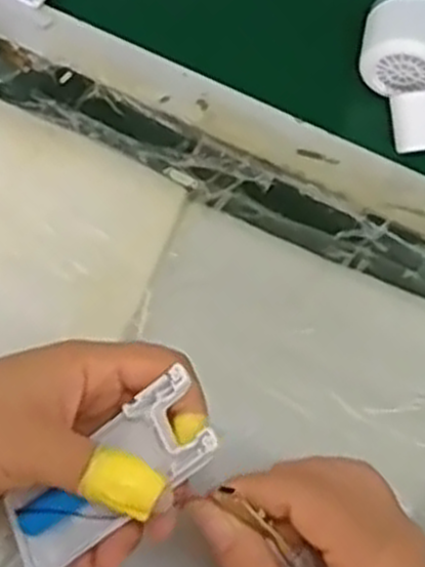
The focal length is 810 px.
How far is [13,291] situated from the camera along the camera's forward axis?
1.566ft

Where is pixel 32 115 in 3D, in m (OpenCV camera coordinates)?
(-0.119, -0.111, 0.529)

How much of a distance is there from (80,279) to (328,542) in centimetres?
23.3

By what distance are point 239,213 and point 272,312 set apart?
0.068m

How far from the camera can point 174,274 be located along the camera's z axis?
48.3 cm

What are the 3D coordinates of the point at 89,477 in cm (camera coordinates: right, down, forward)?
(-4.7, 7.4, 32.0)

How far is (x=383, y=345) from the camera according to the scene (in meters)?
0.469

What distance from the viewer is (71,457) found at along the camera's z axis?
32.3 cm

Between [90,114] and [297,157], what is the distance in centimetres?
14.2

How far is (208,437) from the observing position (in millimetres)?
322

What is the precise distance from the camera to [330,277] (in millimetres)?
482

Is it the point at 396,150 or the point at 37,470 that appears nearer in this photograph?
the point at 37,470

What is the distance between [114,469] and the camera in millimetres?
320

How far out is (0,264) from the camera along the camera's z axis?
1.579 ft

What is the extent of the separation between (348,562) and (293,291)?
0.653ft

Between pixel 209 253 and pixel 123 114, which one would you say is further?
pixel 123 114

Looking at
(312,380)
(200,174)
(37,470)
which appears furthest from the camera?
(200,174)

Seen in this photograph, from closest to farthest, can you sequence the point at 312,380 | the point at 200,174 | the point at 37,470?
the point at 37,470 < the point at 312,380 < the point at 200,174

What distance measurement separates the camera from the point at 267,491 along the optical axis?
1.060 feet

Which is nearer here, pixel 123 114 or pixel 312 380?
pixel 312 380

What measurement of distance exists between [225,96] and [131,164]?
8.4 centimetres

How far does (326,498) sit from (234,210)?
0.226 metres

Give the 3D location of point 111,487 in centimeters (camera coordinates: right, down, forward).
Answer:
(-3.9, 7.7, 32.0)
